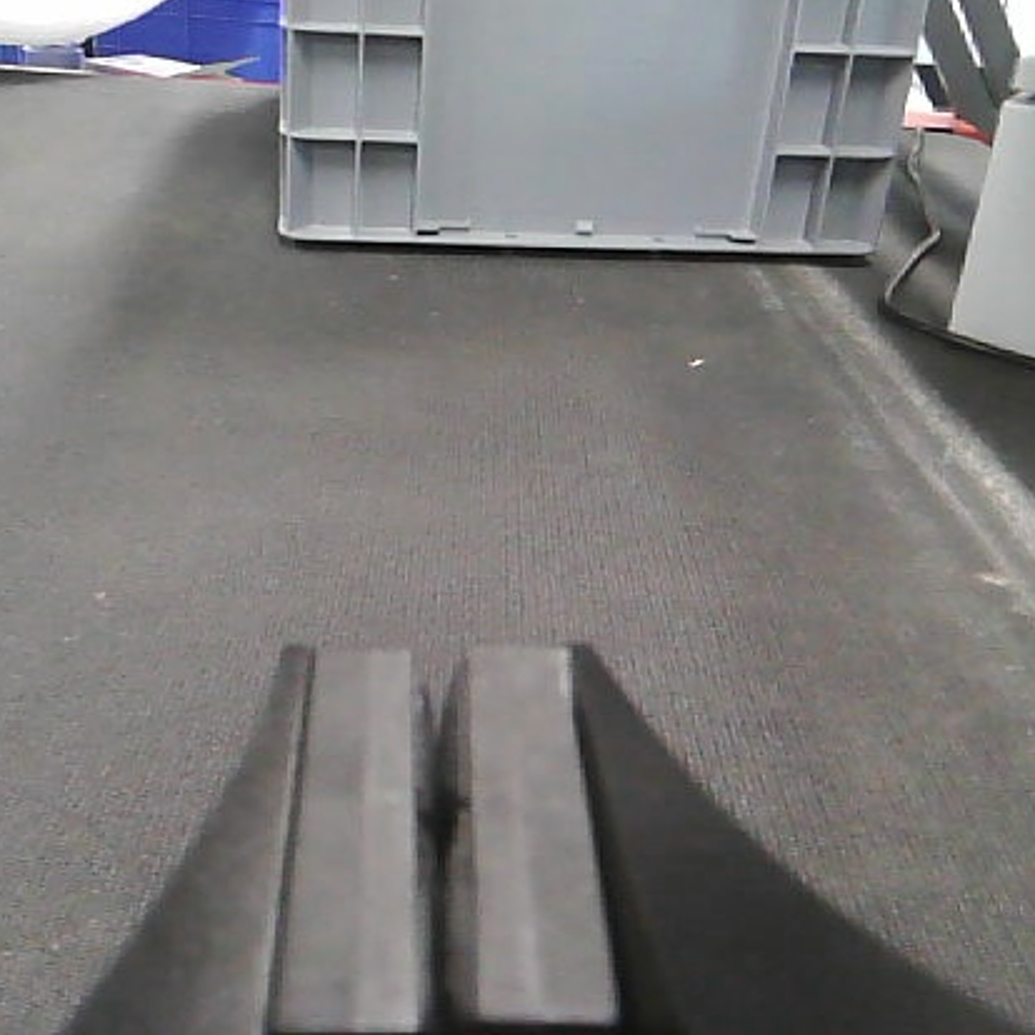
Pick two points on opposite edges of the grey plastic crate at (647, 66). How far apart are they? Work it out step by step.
Physical size ~ 37.8 cm
Edge pixels: (288, 47), (907, 80)
Size in the image = sqrt((907 - 288)**2 + (80 - 47)**2) = 620 px
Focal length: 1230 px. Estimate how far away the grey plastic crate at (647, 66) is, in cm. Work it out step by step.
Distance = focal length * physical size / size in the image = 1230 * 37.8 / 620 = 75.0 cm
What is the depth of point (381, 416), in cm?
56.1
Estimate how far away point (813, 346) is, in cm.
66.6
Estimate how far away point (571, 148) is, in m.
0.775
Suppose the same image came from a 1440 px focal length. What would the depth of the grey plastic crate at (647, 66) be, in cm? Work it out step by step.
Distance = focal length * physical size / size in the image = 1440 * 37.8 / 620 = 87.8 cm
